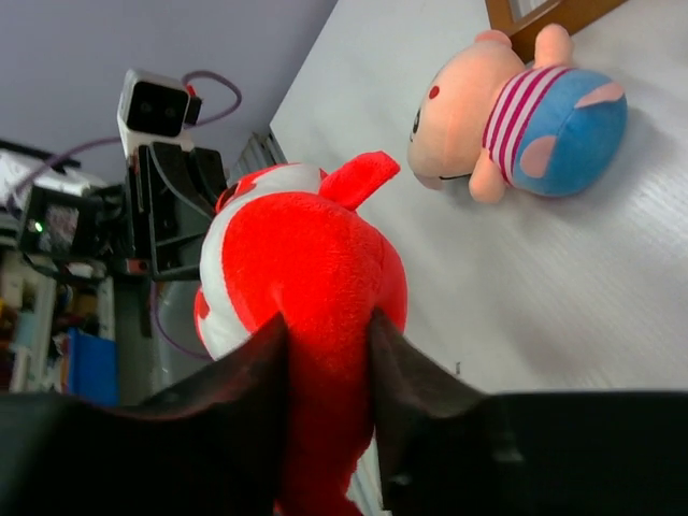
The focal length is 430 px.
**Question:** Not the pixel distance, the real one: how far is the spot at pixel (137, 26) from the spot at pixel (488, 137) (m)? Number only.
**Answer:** 0.576

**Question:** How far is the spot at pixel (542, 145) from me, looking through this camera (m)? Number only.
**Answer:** 0.279

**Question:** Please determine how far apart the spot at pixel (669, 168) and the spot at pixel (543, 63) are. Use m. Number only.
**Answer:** 0.112

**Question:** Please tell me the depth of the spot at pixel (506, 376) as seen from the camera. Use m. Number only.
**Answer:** 0.345

